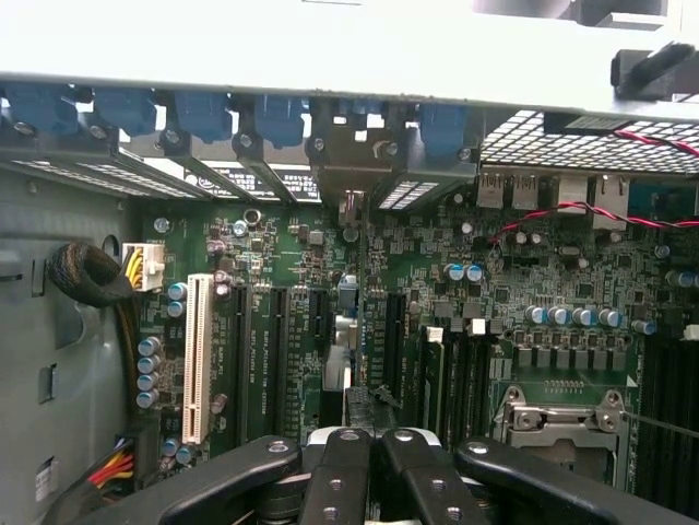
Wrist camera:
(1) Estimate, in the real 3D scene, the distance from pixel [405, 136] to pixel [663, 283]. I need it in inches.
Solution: Pixel [663, 283] lies at a distance from pixel [405, 136] of about 7.9 inches.
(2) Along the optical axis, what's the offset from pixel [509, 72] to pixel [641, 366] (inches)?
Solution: Pixel [641, 366] is farther from the camera than pixel [509, 72] by 6.2 inches.
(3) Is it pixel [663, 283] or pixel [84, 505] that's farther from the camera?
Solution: Looking at pixel [663, 283] and pixel [84, 505], the one further back is pixel [663, 283].
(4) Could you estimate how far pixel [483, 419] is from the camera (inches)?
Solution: Pixel [483, 419] is at a depth of 9.1 inches.
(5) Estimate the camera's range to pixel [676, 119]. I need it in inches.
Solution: The distance from the camera to pixel [676, 119] is 3.2 inches.
